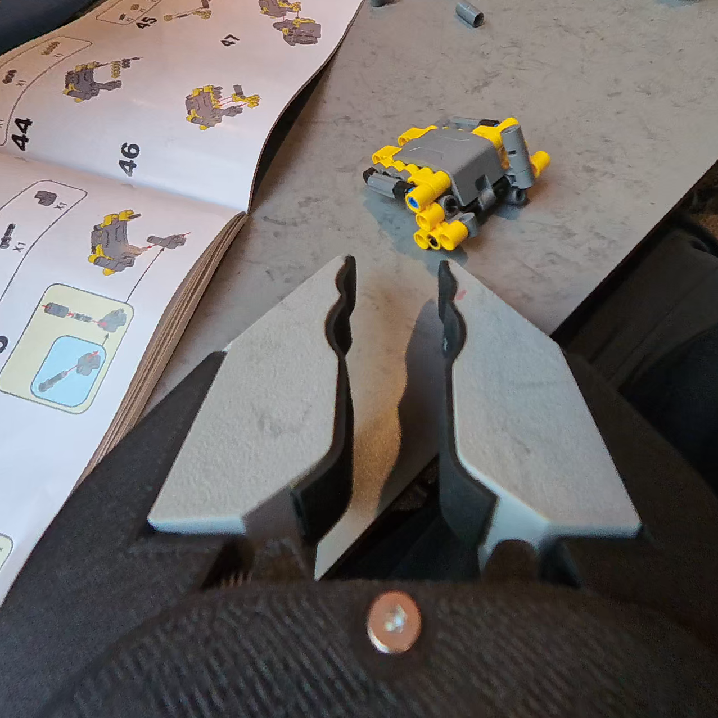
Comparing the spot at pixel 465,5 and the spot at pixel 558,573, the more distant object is the spot at pixel 465,5.
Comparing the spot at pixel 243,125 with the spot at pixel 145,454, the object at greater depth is the spot at pixel 243,125.
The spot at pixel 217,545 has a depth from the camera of 7 cm.
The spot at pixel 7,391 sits 14 cm from the camera.
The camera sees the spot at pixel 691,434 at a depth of 18 cm.
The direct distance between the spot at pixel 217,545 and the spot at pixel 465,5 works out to 28 cm.
